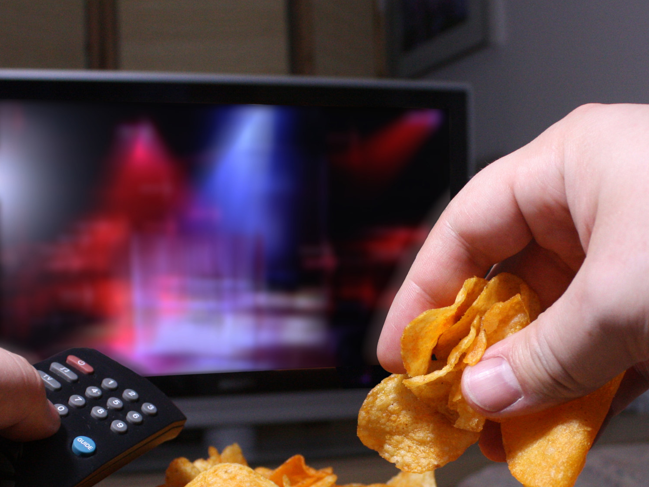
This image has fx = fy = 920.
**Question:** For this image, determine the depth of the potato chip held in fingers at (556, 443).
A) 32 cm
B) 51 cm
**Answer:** A) 32 cm

